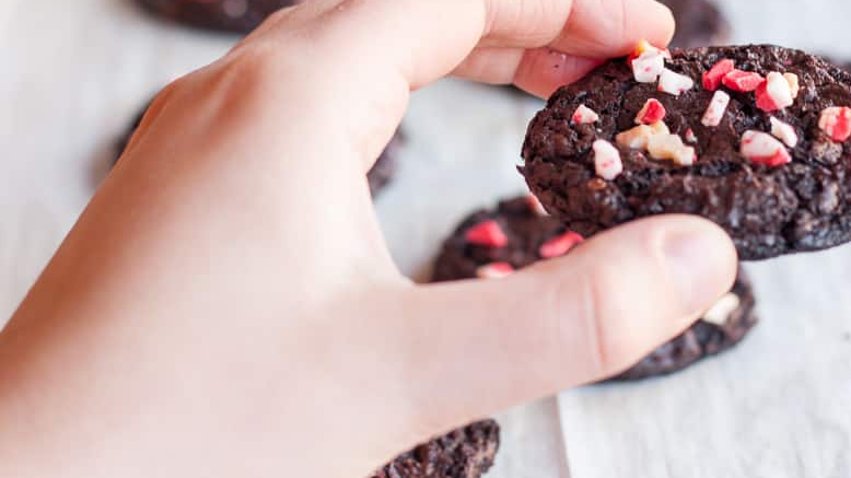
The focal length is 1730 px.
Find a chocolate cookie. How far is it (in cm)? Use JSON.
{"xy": [731, 148], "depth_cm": 27.9}
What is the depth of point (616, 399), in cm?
35.7
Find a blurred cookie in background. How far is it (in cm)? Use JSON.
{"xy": [549, 241], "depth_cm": 37.4}
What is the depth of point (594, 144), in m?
0.28
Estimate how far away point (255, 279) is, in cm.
24.7
